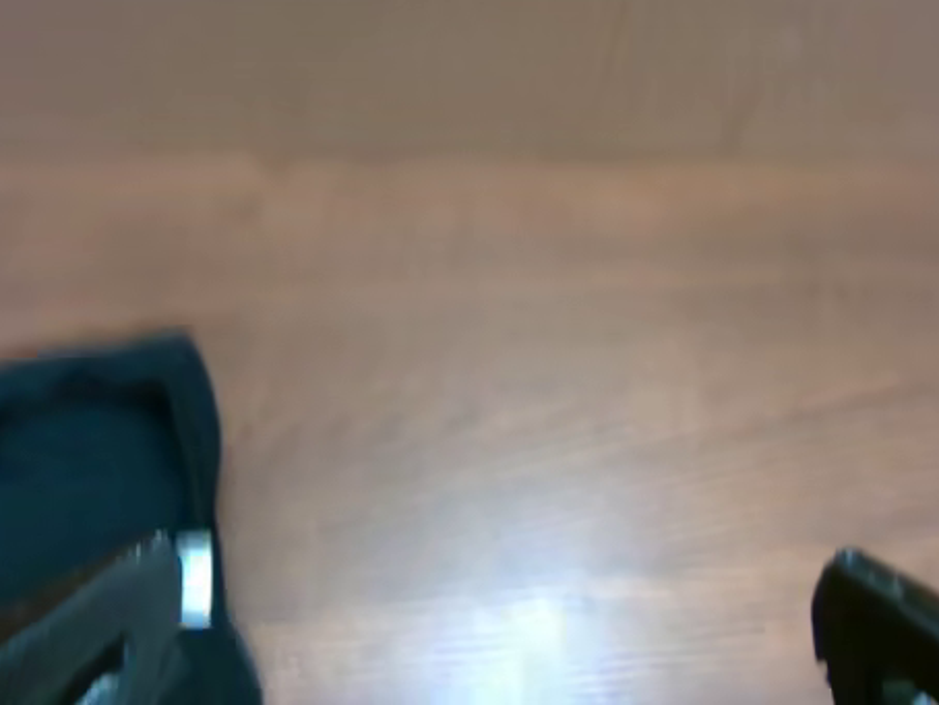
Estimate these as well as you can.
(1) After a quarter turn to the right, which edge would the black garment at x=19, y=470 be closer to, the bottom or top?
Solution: Top
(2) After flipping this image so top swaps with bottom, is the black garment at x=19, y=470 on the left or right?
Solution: Left
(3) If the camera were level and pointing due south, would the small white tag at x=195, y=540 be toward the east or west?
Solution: East
